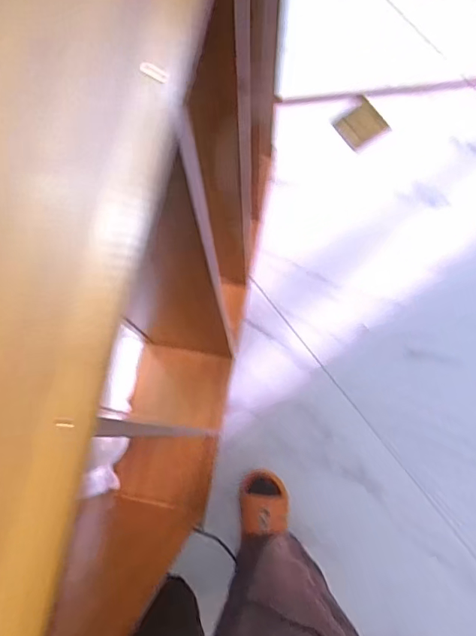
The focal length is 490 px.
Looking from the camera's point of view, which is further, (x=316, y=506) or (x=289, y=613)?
(x=316, y=506)

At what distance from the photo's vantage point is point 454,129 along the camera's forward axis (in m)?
1.269

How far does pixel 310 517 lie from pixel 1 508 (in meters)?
1.059

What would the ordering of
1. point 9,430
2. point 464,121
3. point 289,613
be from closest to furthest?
point 9,430
point 289,613
point 464,121

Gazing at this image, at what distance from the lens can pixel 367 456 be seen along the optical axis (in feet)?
3.843

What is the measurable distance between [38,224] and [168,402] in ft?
3.194

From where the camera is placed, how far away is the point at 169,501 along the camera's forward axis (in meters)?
1.121

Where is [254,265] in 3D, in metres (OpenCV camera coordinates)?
(0.043, -0.132, 1.251)

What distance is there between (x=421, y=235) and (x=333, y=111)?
39.7 cm

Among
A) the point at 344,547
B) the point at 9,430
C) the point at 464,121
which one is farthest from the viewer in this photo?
the point at 464,121

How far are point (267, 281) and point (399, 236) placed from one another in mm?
385

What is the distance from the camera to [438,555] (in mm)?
1098

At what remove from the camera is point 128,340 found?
118.0cm

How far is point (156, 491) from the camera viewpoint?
1131 millimetres

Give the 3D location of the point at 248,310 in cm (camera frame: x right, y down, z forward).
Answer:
(2.5, -2.0, 123.5)

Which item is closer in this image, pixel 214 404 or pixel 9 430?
pixel 9 430

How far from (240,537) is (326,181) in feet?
2.948

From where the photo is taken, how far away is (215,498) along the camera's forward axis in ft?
3.727

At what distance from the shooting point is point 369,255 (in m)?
1.318

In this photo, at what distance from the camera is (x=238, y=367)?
1199 mm

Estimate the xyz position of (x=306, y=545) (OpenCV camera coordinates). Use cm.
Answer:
(15.9, 52.6, 114.6)

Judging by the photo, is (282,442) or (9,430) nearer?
(9,430)

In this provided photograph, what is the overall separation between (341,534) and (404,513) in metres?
0.151
